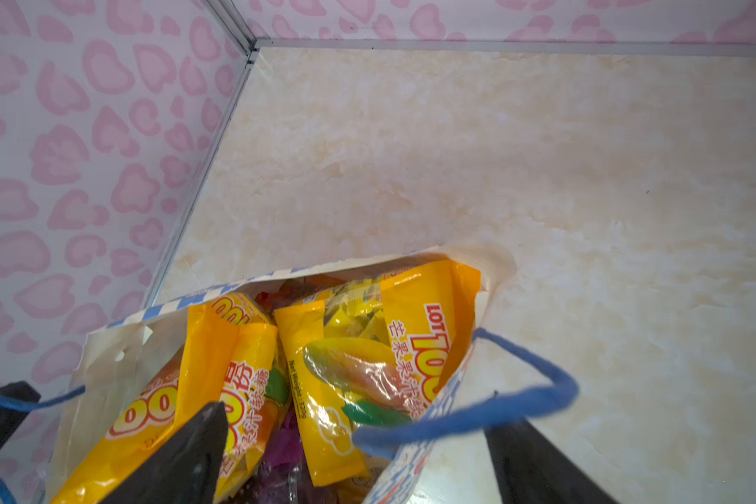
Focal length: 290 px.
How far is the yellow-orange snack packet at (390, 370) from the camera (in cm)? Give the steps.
Actual size ≈ 13.3 cm
Edge pixels: (293, 394), (465, 352)
Size in the image = √((465 - 293)² + (394 - 352)²) = 177 px
Depth = focal length × actual size / size in the image = 290 × 13.3 / 177 = 21.8 cm
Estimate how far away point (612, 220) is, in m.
0.34
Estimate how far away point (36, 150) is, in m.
0.43
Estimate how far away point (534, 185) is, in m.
0.38
